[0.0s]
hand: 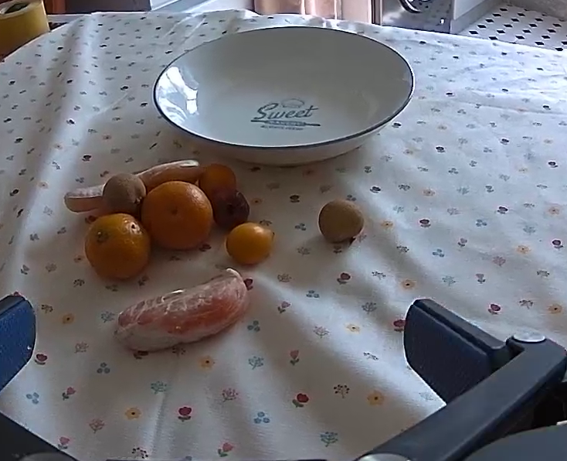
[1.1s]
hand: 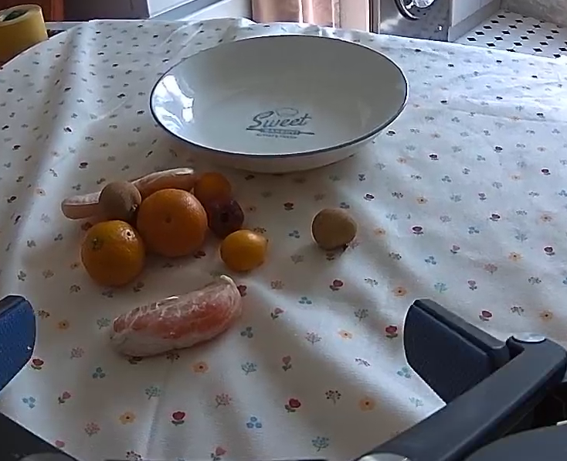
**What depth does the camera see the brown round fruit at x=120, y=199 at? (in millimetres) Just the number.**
344

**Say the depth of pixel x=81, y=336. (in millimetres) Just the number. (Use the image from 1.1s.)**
312

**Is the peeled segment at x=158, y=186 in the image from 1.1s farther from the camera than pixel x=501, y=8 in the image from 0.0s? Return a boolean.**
False

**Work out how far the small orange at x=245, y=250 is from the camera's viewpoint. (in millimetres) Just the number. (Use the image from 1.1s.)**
343

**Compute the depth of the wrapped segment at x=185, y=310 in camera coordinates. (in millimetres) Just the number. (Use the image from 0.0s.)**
293

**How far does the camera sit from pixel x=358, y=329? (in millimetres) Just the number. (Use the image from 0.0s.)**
303

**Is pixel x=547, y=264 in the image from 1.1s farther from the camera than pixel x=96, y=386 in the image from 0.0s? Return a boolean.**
True

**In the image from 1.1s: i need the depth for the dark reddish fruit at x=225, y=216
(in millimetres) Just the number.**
367

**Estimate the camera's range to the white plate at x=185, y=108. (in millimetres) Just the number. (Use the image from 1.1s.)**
471

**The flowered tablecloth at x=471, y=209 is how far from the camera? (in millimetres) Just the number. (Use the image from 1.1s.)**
383

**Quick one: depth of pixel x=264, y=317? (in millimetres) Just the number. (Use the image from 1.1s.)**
316

